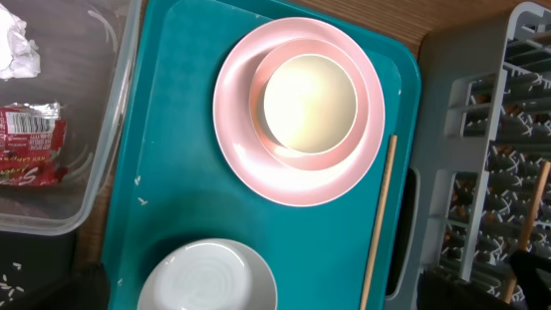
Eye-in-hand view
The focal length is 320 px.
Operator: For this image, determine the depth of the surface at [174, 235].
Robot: It's about 30.5 centimetres away.
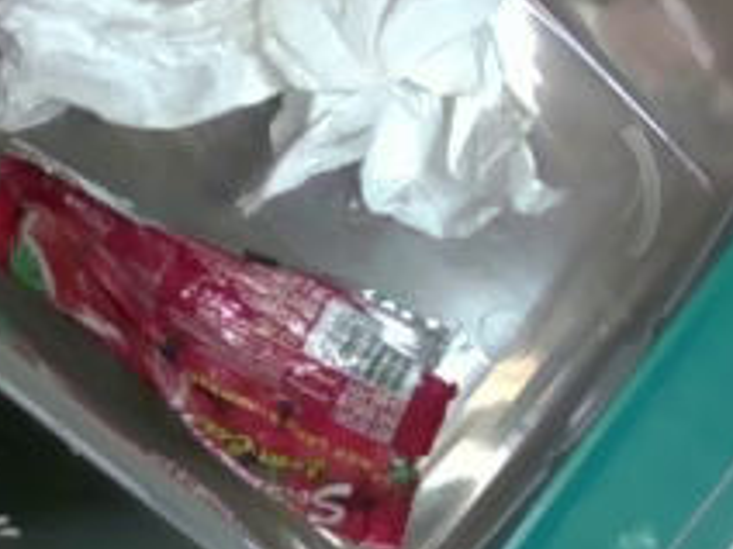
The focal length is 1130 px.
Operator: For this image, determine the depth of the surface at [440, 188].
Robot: It's about 30.9 centimetres away.
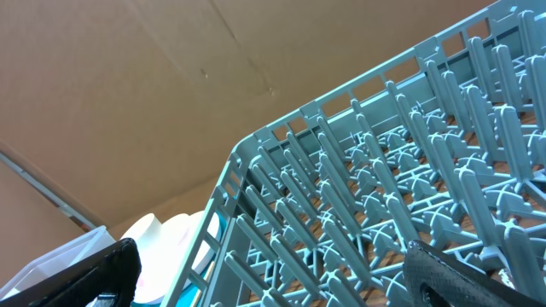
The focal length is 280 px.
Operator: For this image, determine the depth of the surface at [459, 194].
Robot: It's about 27.0 centimetres away.
